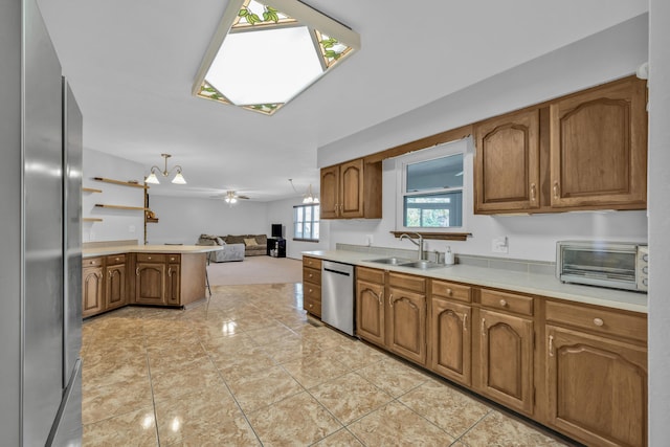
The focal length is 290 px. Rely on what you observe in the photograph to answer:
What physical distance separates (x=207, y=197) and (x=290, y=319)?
28.9 feet

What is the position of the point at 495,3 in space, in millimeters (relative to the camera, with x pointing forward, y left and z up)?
(1565, -875, 1196)

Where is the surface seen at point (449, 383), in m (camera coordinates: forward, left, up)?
(2.28, -0.91, -1.27)

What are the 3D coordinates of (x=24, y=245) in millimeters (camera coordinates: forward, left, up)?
(580, 626, -44)

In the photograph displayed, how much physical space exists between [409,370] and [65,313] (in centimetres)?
239

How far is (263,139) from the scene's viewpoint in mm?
3959

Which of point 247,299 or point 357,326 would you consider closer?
point 357,326

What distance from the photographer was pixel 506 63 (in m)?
2.14

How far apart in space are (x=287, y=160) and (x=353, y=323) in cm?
324

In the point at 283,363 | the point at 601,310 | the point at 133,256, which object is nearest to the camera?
the point at 601,310

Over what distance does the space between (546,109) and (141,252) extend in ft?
16.6

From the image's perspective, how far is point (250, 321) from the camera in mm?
3682

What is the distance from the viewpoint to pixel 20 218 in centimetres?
56

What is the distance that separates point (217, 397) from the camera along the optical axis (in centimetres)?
209

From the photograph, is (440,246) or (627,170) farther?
(440,246)

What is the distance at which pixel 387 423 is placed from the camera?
6.03 ft

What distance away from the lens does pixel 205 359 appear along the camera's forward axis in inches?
105

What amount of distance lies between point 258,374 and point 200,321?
165cm

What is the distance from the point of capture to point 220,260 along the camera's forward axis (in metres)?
9.52

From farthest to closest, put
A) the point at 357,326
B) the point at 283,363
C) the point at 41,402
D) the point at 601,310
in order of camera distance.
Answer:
the point at 357,326 > the point at 283,363 > the point at 601,310 > the point at 41,402

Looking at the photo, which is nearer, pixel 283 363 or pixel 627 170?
pixel 627 170

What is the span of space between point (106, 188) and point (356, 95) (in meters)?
4.45

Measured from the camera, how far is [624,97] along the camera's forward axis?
1.68 metres
